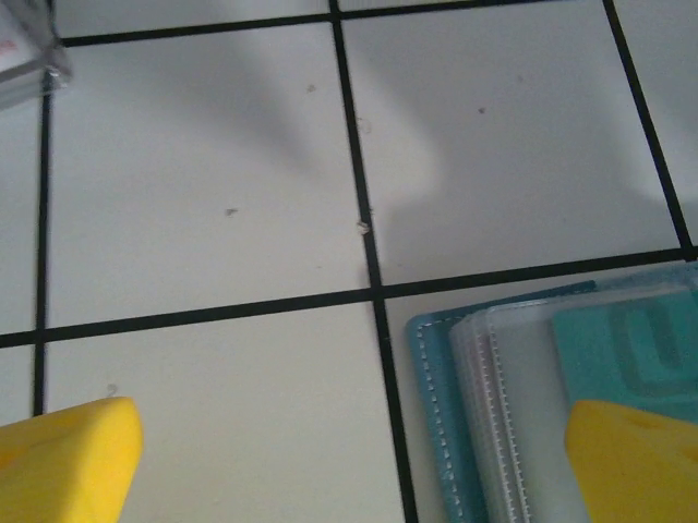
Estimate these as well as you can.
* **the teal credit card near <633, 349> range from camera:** 122 millimetres.
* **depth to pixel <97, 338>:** 125 millimetres.
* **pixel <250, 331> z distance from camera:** 127 millimetres.
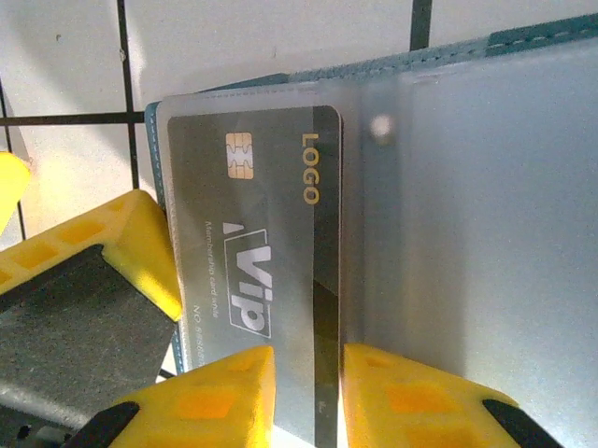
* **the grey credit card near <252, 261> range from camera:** 95 millimetres.
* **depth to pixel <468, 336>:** 78 millimetres.
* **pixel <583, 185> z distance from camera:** 62 millimetres.
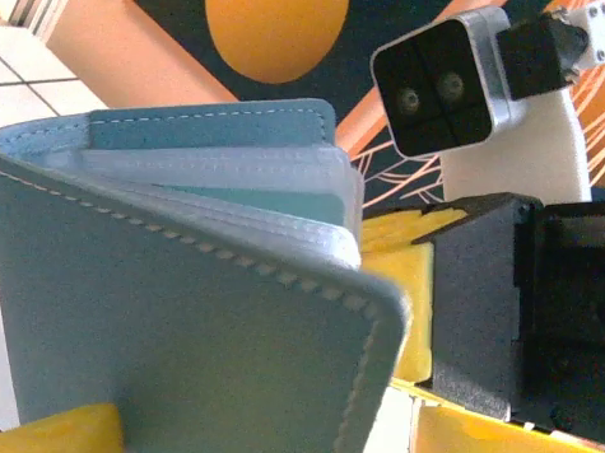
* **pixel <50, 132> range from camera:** 111 millimetres.
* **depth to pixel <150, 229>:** 73 millimetres.
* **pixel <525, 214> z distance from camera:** 152 millimetres.
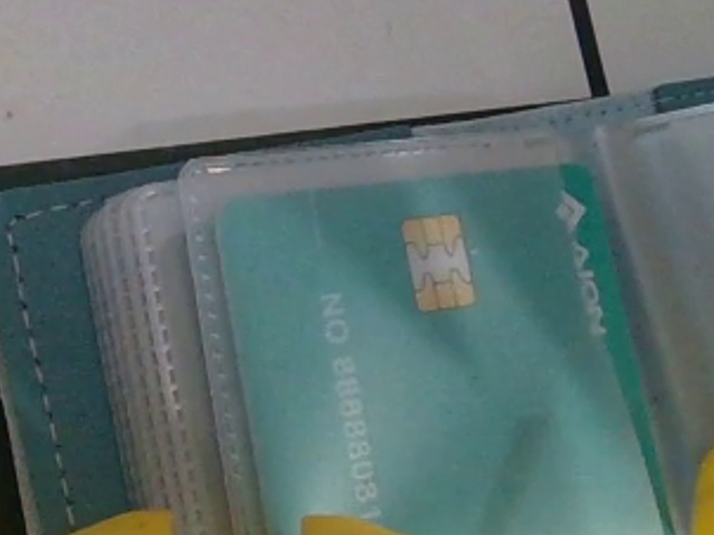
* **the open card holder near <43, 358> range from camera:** 95 millimetres.
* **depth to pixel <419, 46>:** 132 millimetres.
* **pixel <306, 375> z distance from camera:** 101 millimetres.
